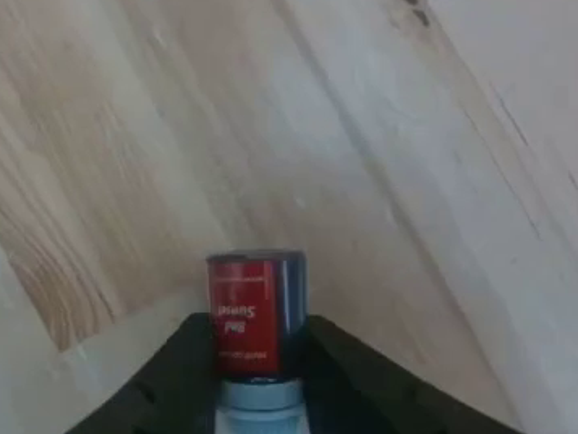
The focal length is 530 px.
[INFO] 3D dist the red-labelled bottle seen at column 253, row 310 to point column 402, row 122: 0.052 m
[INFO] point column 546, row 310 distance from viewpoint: 0.119 m
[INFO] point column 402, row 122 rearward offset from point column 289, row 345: 0.022 m
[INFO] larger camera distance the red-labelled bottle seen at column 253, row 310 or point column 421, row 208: point column 421, row 208
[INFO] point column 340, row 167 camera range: 0.115 m
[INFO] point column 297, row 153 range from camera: 0.114 m
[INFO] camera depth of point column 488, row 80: 0.120 m
